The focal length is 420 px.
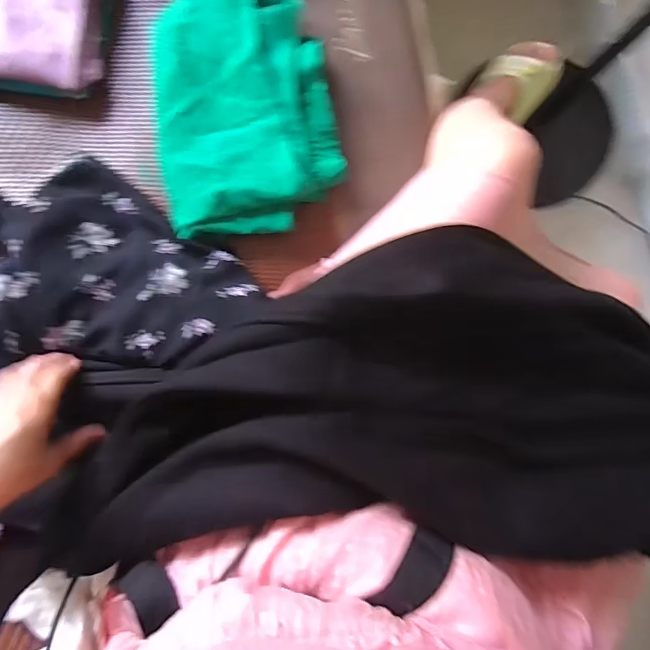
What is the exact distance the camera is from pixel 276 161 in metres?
0.398

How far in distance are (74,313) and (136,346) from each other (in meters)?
0.070

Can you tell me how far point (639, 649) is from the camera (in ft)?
3.513

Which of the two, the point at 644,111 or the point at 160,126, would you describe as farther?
the point at 644,111

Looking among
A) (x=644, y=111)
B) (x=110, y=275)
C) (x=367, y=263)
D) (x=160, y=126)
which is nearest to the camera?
(x=367, y=263)

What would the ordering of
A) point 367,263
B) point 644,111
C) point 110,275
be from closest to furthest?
point 367,263 < point 110,275 < point 644,111

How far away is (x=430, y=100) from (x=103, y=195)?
380 millimetres

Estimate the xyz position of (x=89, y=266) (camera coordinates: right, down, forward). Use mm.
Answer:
(-231, -58, 382)

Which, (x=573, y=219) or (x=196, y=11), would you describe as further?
(x=573, y=219)

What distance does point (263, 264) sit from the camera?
0.428 m

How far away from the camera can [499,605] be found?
27.7 cm

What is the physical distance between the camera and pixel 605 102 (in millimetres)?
958

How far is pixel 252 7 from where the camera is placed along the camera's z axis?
381mm

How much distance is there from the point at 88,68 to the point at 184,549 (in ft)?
1.545

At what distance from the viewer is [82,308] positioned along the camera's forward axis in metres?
0.377

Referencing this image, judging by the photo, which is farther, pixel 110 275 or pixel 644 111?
pixel 644 111

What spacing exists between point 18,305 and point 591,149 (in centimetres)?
114.0

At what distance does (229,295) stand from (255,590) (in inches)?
9.18

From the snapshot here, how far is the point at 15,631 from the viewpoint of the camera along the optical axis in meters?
0.390

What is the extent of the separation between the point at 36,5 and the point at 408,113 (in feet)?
1.345

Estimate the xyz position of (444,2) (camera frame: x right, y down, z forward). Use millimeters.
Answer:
(281, -788, 1021)

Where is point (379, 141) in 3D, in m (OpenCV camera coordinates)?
(0.056, -0.203, 0.459)

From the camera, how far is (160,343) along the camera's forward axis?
0.374 m
